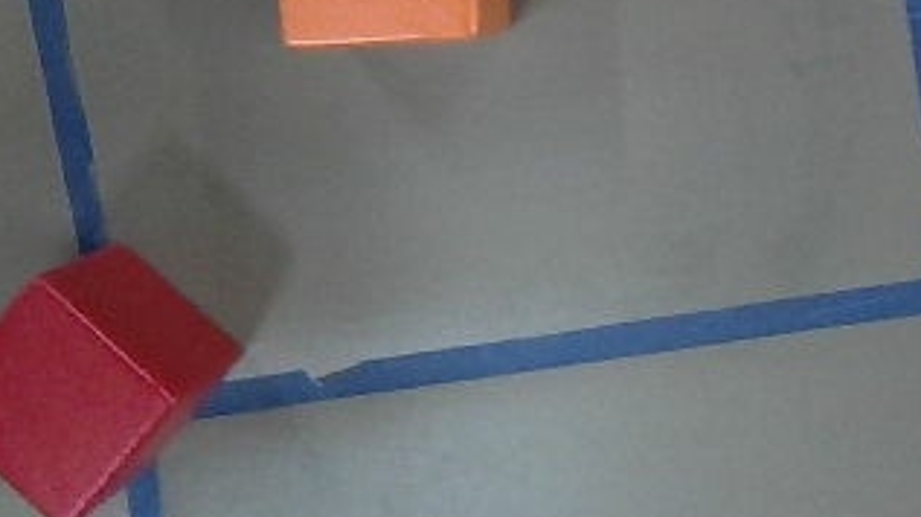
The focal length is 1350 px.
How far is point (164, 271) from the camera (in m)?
0.390
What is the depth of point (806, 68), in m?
0.370
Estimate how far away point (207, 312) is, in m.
0.391
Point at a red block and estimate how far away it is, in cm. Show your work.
Pixel: (100, 358)
Edge pixels: (0, 471), (167, 286)
Span in pixels = √((167 − 0)² + (471 − 286)²) = 249 px
Real span ≈ 6.4 cm
Distance from the camera = focal length × real span ÷ span in pixels = 1350 × 6.4 ÷ 249 = 34.7 cm
